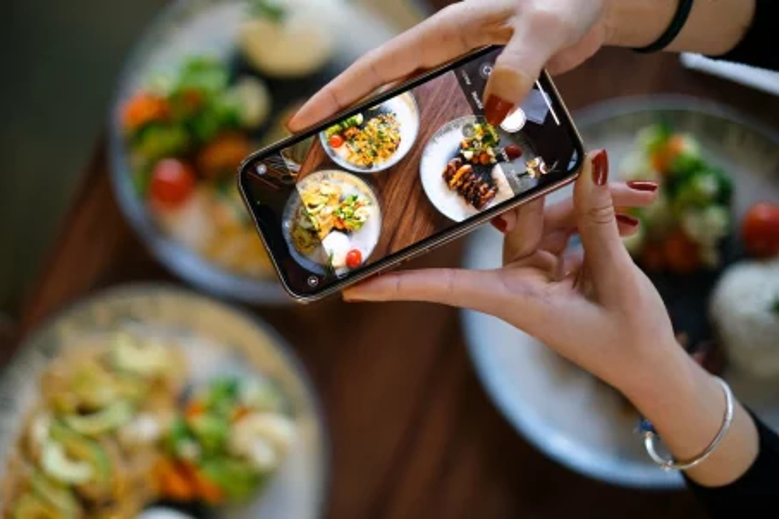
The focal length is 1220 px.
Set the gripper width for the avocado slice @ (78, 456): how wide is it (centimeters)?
2.9 centimeters.

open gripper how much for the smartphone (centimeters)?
7.2 centimeters.

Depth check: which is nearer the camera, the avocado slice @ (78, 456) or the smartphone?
The smartphone.

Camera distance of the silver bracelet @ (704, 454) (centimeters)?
57.7 centimeters.

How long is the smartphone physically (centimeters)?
14.8 centimeters.

